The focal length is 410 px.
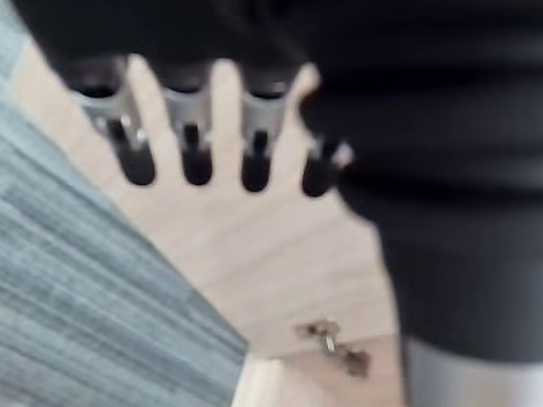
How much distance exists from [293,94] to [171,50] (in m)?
0.207

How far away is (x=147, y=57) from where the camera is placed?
77 mm

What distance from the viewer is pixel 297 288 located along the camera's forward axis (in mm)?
401

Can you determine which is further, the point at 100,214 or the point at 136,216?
the point at 100,214

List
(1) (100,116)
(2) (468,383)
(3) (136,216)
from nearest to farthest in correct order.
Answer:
(2) (468,383)
(1) (100,116)
(3) (136,216)

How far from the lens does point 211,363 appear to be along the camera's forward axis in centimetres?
50.9

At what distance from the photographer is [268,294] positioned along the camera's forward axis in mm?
426

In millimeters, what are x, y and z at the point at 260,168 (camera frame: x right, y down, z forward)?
(-4, -12, 146)

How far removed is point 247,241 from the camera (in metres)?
0.389

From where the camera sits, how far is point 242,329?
0.491 metres

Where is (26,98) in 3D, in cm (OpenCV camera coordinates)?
(-23.8, -10.0, 40.1)

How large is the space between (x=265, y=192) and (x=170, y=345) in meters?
0.258

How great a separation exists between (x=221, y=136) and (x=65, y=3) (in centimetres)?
26.3

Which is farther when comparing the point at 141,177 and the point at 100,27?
the point at 141,177

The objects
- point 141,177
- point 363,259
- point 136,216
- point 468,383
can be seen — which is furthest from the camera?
point 136,216

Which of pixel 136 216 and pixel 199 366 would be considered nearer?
pixel 136 216

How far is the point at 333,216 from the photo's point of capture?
1.082 ft

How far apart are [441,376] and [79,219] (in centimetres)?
47.9

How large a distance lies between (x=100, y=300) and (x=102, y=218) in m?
0.103

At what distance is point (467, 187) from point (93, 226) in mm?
490

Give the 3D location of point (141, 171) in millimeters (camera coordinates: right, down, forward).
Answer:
(-51, -13, 161)

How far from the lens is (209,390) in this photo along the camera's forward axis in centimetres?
49.0

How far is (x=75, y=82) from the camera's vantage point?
4.06 inches
